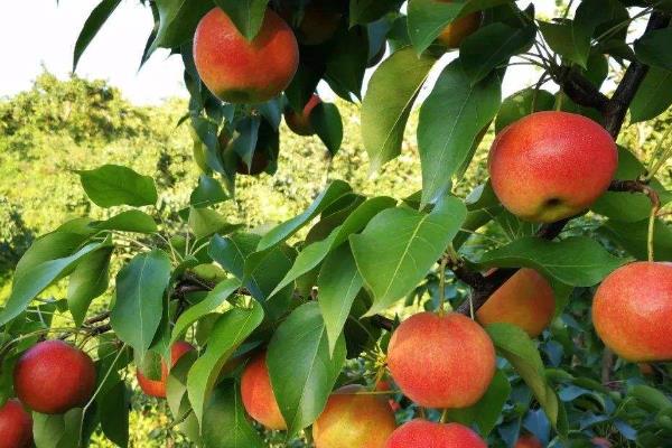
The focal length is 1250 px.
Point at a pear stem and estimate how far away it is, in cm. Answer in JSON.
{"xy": [442, 286], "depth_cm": 71.8}
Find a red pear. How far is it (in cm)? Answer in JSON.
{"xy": [551, 165], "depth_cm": 72.8}
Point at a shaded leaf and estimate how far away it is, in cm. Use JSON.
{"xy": [453, 126], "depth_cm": 74.7}
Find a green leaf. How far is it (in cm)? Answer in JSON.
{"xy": [557, 259], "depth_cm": 76.1}
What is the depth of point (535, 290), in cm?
84.8
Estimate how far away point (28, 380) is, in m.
0.972
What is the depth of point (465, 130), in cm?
74.0
